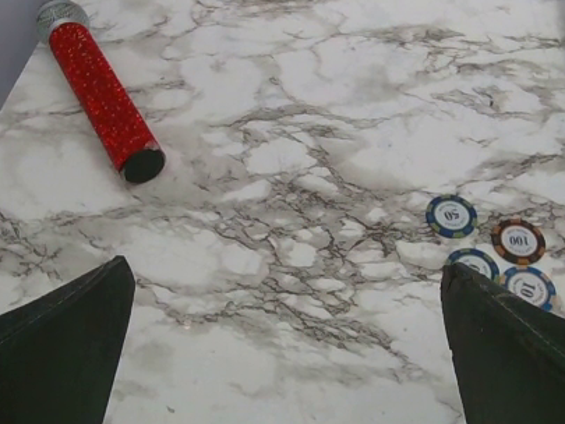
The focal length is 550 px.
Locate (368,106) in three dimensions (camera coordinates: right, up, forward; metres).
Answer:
(0.079, 0.096, 0.496)

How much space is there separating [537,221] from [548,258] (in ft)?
0.111

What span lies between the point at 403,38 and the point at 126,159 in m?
0.306

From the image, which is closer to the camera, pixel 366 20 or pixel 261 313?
pixel 261 313

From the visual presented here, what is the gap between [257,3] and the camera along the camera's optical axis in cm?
59.5

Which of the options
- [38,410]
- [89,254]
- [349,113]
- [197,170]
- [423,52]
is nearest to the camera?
[38,410]

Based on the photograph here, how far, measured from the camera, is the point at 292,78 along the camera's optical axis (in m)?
0.523

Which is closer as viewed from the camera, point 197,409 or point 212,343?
point 197,409

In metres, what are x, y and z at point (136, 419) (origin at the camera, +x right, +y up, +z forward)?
(-0.092, -0.131, 0.349)

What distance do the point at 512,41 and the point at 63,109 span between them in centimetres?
44.4

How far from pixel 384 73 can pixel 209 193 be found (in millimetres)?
210

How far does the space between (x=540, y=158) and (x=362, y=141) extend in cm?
15.2

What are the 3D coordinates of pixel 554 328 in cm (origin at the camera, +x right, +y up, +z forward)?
(4.8, -2.1, 9.4)

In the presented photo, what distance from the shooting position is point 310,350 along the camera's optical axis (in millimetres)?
368

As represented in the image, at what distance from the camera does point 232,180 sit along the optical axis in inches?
17.91

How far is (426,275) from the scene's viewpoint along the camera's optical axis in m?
0.396

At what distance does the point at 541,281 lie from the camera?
38.6cm

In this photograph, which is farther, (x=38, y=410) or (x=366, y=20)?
(x=366, y=20)

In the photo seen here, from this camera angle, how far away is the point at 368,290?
0.391m

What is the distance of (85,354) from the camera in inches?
4.78

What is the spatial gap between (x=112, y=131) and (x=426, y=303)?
28.0cm

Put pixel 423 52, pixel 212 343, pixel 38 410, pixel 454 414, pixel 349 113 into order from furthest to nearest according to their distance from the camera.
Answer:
pixel 423 52, pixel 349 113, pixel 212 343, pixel 454 414, pixel 38 410

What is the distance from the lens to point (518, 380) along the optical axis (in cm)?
9.4
